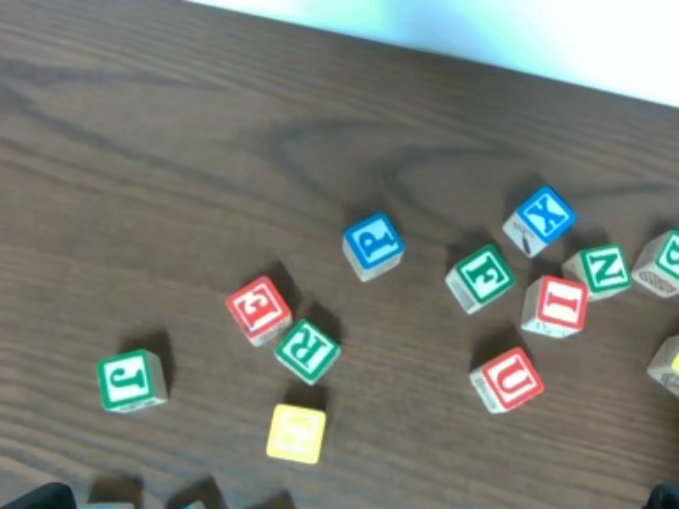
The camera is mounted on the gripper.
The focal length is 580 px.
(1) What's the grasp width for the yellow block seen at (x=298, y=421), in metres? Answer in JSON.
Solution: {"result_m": 0.031}
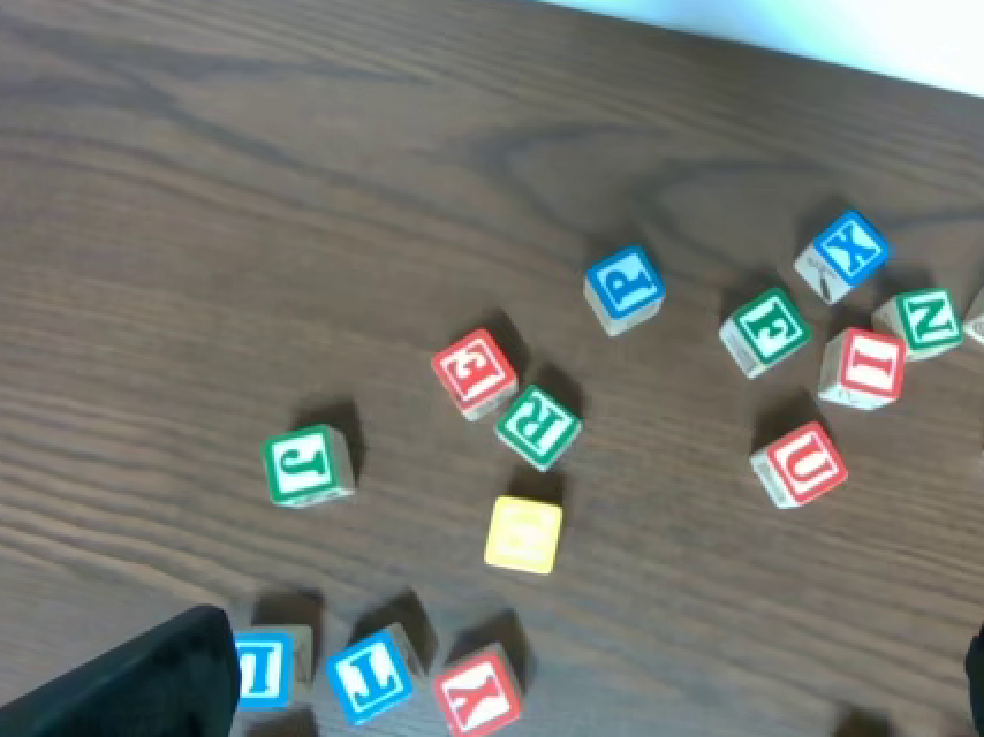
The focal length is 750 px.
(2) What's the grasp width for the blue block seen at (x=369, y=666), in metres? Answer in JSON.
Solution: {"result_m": 0.032}
